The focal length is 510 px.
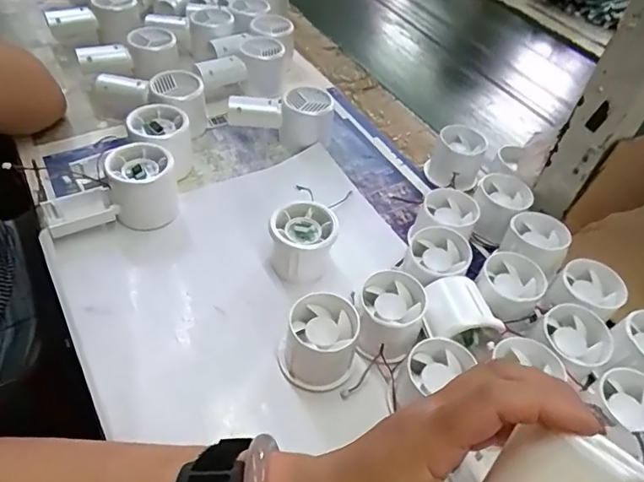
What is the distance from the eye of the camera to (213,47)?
64.4 cm

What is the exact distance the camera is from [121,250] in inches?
17.79

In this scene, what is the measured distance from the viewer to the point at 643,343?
0.39 meters

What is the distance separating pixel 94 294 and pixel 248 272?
12.5 cm

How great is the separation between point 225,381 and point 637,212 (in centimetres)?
47.5

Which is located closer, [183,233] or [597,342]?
[597,342]

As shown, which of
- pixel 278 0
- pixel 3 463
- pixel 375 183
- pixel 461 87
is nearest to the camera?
pixel 3 463

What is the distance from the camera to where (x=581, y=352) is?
378 mm

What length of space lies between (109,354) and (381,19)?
177.0 centimetres

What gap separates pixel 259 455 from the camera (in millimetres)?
272

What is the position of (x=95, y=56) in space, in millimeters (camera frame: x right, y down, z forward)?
(-260, -213, 584)

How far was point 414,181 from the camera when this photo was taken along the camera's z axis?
0.56m

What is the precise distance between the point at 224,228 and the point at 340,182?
5.09 inches

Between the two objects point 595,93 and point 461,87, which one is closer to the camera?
point 595,93

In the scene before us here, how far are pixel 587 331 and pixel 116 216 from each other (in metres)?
0.40

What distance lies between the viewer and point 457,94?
1912 millimetres

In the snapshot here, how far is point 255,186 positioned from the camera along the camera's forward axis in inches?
20.47

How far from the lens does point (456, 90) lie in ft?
6.28

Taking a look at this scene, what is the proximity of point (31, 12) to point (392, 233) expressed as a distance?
0.58m

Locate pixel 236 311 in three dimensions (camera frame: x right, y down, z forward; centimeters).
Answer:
(-7.0, 5.8, 41.9)

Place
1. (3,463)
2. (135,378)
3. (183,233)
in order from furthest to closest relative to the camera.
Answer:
(183,233), (135,378), (3,463)

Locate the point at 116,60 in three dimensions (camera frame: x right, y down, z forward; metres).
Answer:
(-0.240, -0.210, 0.591)

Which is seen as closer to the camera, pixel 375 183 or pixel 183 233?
pixel 183 233
